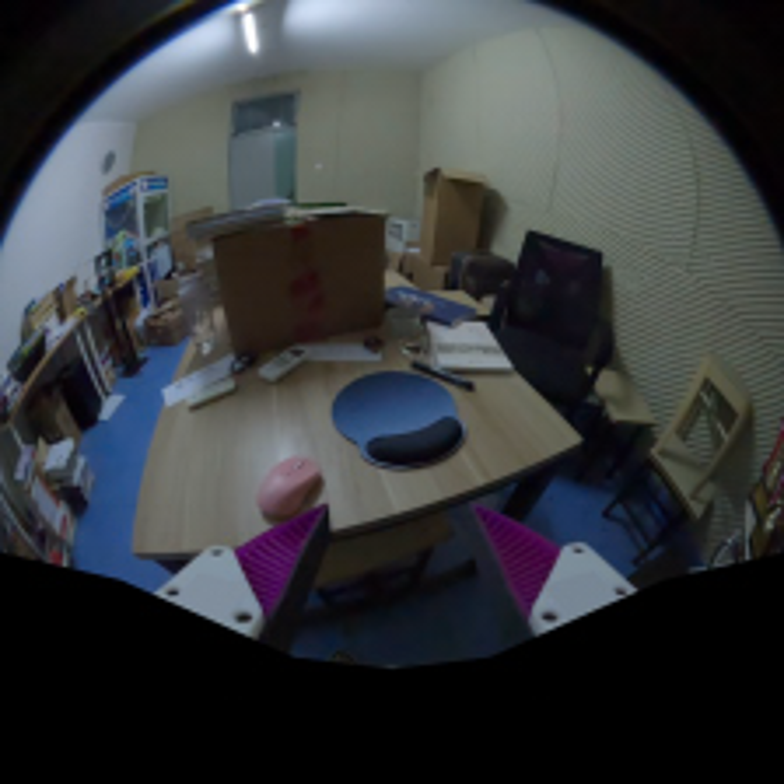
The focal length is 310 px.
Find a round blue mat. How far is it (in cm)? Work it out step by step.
Location: (397, 421)
Opposite edges: (334, 420), (460, 420)
Span in pixels = 460 − 334 = 126 px
Physical span ≈ 21.8 cm
Distance from the camera = focal length × physical span / span in pixels = 310 × 21.8 / 126 = 53.6 cm
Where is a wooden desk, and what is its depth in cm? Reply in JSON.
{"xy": [211, 474], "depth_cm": 42.0}
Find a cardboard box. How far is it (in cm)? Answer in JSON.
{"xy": [299, 274], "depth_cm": 65.0}
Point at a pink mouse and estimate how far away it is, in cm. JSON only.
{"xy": [292, 491], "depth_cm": 37.9}
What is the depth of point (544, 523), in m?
1.081
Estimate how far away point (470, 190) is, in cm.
192.4
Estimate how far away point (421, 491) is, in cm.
41.9
